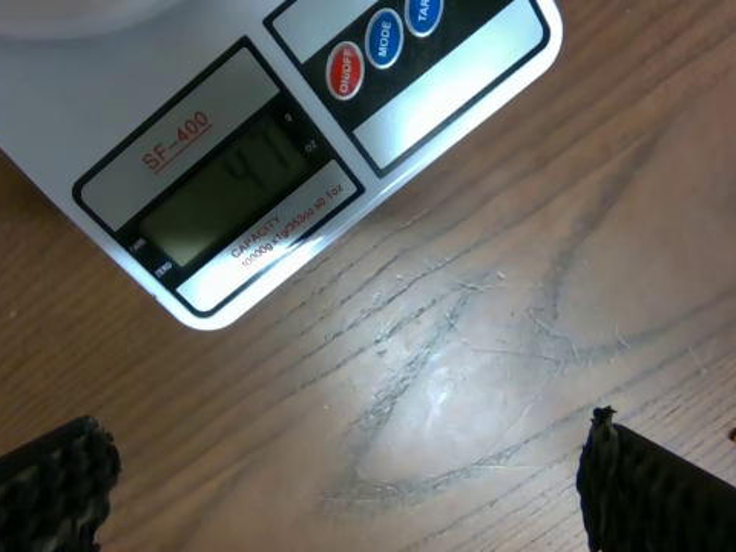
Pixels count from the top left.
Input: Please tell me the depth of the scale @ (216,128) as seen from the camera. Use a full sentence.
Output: Relative to the camera, the scale @ (216,128) sits at a depth of 14.3 centimeters.
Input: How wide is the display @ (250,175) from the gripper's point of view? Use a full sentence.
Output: The width of the display @ (250,175) is 2.2 centimeters.
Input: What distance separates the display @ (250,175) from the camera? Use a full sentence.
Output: The display @ (250,175) lies at roughly 14.9 centimeters from the camera.
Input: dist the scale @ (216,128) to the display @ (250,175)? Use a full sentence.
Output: The actual distance between the scale @ (216,128) and the display @ (250,175) is close to 1.6 centimeters.
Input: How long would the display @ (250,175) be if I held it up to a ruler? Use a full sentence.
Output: The true length of the display @ (250,175), not its pixel size, is 5.1 centimeters.
